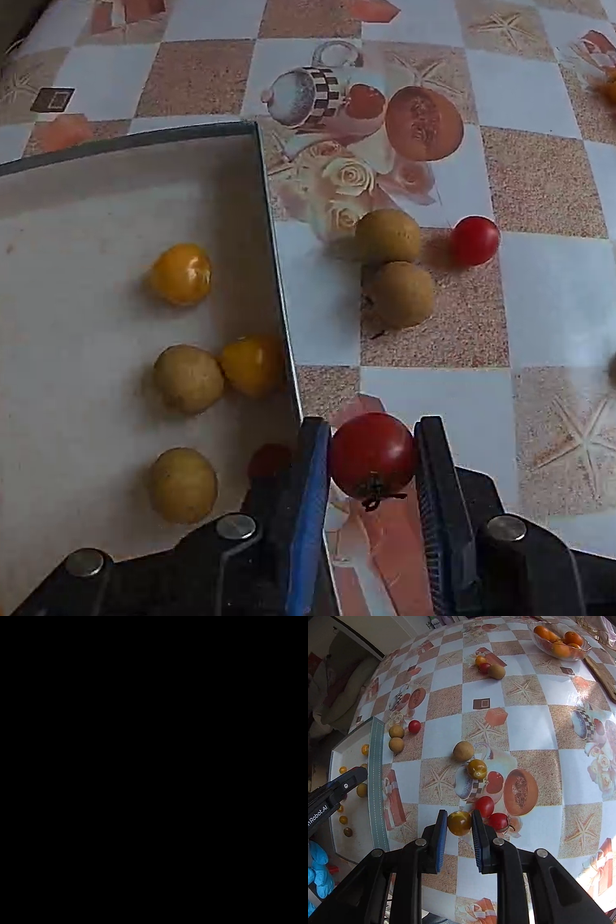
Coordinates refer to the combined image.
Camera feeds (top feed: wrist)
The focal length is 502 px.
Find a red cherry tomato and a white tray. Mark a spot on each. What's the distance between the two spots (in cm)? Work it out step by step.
Red cherry tomato: pixel (373, 455), depth ≈ 10.4 cm
White tray: pixel (43, 204), depth ≈ 20.5 cm
Gap in the image plane ≈ 18.1 cm
Depth gap = 20.5 - 10.4 = 10.1 cm
Straight-line distance = √(gap in the image plane² + depth gap²) = √(18.1² + 10.1²) = 20.7 cm
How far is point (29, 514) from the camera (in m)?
0.156
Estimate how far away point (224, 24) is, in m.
0.272
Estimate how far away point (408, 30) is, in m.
0.281
